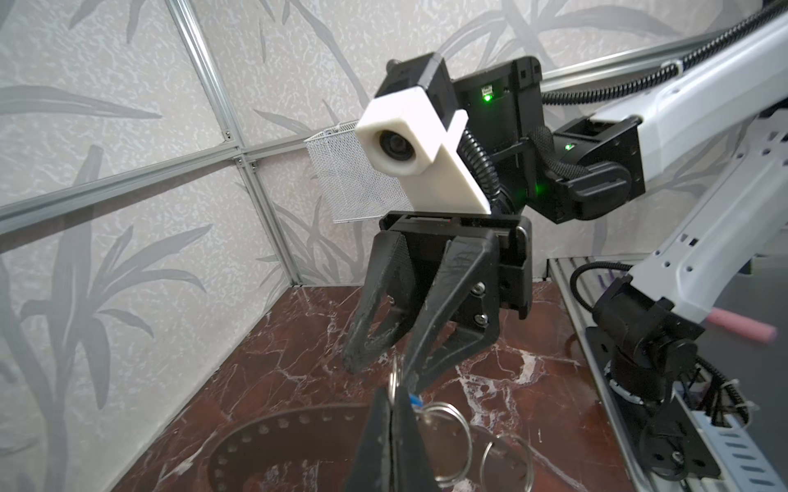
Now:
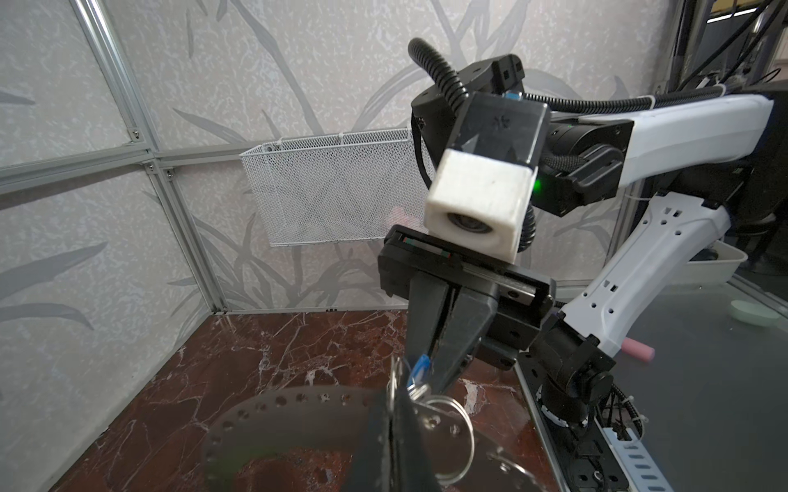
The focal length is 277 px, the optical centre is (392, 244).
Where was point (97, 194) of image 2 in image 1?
[203, 185]
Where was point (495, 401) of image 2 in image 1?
[556, 373]
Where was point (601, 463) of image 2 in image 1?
[683, 445]
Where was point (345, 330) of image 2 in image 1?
hidden
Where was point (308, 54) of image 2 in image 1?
[359, 39]
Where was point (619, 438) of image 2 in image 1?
[714, 423]
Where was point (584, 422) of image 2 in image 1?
[662, 400]
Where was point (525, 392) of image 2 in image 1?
[591, 367]
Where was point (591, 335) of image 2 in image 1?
[663, 297]
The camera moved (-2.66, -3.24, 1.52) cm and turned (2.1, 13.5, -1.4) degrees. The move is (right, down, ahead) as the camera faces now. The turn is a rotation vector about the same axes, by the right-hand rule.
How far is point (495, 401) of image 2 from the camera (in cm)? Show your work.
Same point in image 1: (556, 373)
Lens distortion: small, but non-square pixels can throw off triangulation
Depth by eye ≈ 44.8 cm
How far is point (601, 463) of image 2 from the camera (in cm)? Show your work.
Same point in image 1: (683, 445)
Lens distortion: small, but non-square pixels can throw off triangulation
Depth by eye ≈ 35.4 cm
